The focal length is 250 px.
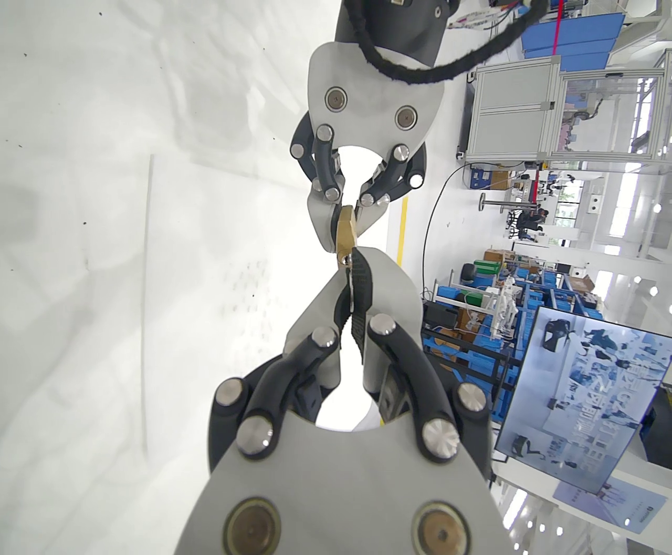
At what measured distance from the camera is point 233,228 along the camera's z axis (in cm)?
26.4

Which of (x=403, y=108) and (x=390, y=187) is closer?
(x=403, y=108)

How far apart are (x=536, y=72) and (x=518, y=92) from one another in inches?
8.51

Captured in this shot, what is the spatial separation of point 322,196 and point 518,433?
2.46 metres

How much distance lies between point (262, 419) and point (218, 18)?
317mm

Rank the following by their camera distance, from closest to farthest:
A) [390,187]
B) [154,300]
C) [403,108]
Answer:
[403,108], [390,187], [154,300]

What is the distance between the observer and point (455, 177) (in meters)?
2.88

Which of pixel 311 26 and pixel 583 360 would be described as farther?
pixel 583 360

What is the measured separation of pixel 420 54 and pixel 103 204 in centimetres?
24.2

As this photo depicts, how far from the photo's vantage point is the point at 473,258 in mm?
4402

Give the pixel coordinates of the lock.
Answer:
(346, 227)

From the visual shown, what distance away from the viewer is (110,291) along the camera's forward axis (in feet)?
0.64

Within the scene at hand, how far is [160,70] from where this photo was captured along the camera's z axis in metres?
0.19

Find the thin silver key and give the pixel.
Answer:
[352,298]

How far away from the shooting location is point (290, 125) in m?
0.29

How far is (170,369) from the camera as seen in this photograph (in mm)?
242

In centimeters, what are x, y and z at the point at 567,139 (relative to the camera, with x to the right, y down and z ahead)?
(220.9, -118.8, 227.0)

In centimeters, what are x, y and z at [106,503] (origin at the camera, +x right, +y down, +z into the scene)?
(-23.3, 24.3, 21.3)

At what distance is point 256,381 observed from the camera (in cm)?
7.8
